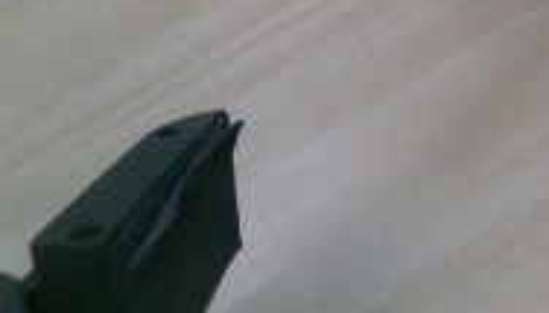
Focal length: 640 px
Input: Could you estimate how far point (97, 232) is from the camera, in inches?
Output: 2.8 in
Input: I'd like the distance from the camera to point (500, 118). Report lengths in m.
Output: 0.163 m
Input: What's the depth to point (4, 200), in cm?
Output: 15.1 cm
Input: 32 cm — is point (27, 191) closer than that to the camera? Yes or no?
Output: Yes
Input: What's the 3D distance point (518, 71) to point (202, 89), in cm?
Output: 8.6 cm
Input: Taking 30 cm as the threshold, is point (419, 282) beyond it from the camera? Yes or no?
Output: No
